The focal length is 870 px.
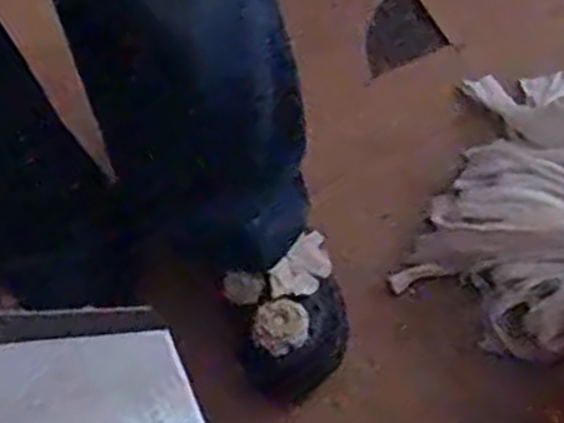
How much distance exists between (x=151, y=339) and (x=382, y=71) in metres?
0.563

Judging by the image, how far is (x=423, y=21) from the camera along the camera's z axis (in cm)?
102.6

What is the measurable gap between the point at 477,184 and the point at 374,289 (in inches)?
5.79

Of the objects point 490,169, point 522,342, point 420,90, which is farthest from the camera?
point 420,90

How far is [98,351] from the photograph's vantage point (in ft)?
1.737

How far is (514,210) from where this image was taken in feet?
2.698

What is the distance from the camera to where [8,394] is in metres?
0.494

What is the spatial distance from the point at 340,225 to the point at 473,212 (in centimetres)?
14.5

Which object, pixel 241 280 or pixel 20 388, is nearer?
pixel 20 388

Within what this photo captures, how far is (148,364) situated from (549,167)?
0.477 m

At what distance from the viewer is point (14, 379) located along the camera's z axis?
49.9 centimetres

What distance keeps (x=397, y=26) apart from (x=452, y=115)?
143 mm

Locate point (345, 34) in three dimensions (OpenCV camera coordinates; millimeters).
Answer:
(77, -214, 1044)

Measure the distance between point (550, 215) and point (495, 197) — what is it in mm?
62

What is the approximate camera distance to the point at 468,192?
2.821ft

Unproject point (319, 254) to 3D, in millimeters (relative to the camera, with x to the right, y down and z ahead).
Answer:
(35, 40, 807)

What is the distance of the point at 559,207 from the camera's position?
80.6 cm

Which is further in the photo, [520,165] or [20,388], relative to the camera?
[520,165]

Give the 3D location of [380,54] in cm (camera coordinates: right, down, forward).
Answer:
(11.8, -18.7, 102.5)

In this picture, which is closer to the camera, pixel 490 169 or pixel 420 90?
pixel 490 169

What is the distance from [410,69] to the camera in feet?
3.294

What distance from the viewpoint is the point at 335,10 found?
1053 millimetres

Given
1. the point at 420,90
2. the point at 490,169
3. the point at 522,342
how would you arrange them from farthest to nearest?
the point at 420,90 → the point at 490,169 → the point at 522,342
